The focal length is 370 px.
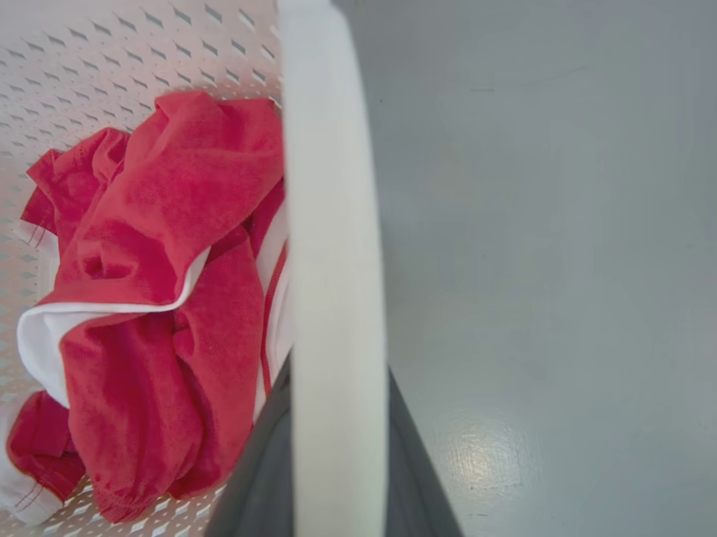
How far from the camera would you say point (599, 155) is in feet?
0.653

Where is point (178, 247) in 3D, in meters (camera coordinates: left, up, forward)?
(0.066, 0.007, 0.129)

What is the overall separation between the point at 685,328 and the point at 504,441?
10.6 cm

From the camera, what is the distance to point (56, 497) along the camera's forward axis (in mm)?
157

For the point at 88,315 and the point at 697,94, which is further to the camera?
the point at 697,94

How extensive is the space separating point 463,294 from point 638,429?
108mm

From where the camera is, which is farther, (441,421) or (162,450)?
(441,421)

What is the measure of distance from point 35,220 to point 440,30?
285 mm

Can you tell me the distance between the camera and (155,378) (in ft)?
0.472

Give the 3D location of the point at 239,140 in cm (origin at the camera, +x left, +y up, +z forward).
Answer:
(5.2, 5.6, 15.5)

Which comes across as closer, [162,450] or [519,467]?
[162,450]

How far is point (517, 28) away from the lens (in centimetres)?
20.7

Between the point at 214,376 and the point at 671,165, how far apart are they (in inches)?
9.47

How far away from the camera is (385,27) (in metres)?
0.219

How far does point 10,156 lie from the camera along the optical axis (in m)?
0.209

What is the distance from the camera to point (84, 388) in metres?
0.129

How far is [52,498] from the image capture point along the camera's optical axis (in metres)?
0.156

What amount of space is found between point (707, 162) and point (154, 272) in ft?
0.860

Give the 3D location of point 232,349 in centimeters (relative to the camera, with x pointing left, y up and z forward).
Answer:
(5.2, -3.4, 14.9)

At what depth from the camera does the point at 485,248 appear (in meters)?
0.209
